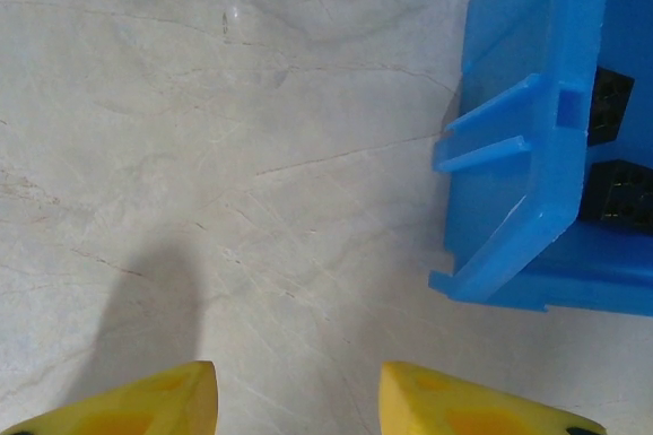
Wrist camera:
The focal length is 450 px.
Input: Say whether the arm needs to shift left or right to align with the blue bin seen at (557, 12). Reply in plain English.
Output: The answer is right.
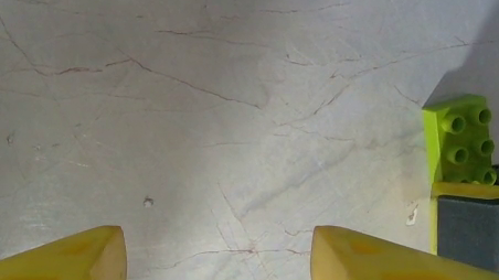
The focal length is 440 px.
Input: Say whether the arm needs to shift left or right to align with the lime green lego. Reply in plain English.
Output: The answer is right.
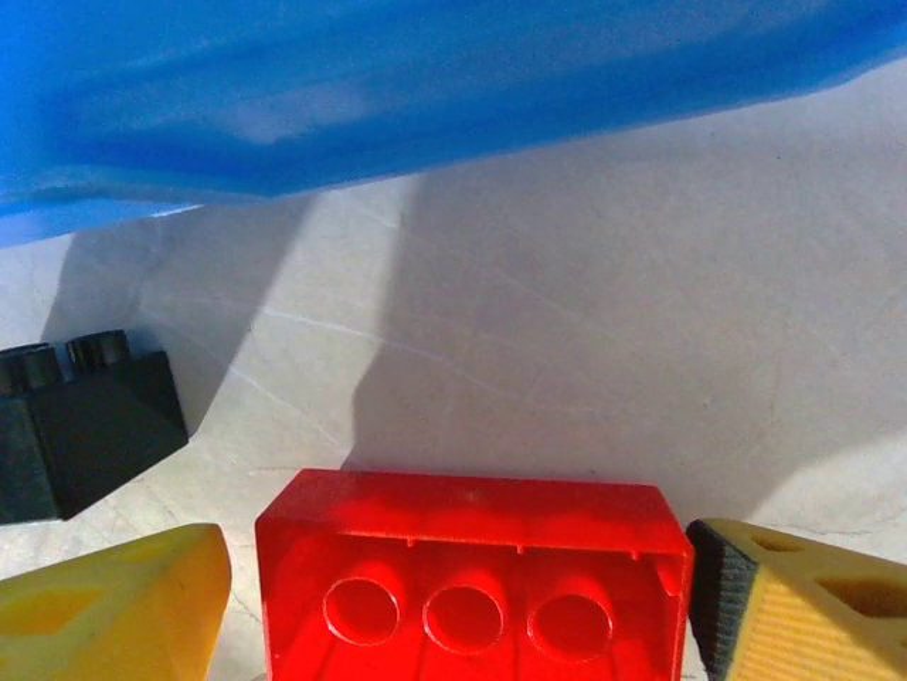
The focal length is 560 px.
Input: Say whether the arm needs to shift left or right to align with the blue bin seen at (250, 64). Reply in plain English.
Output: The answer is left.
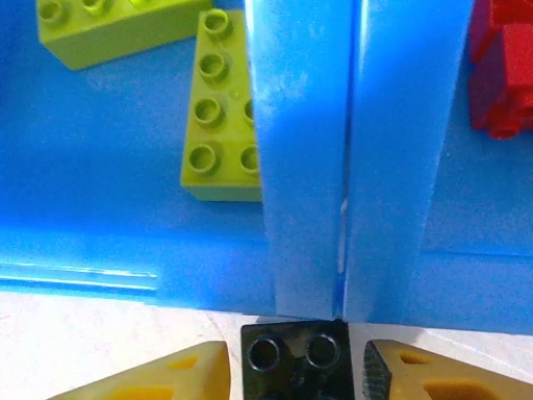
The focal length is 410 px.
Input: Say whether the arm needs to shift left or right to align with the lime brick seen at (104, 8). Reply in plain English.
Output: The answer is left.
